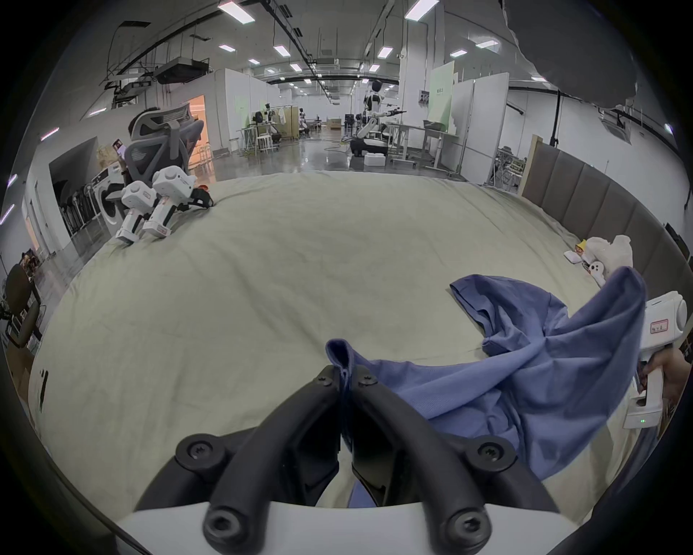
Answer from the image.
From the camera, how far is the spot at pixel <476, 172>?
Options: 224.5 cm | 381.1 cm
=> 224.5 cm
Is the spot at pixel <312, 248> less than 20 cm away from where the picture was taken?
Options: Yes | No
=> No
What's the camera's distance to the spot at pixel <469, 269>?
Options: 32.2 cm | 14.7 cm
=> 32.2 cm
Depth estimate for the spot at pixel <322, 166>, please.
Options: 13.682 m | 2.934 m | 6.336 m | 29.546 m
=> 2.934 m
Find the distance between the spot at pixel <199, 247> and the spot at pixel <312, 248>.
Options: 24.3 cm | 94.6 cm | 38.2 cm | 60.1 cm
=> 24.3 cm
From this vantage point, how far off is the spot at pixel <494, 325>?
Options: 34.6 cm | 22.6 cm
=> 22.6 cm
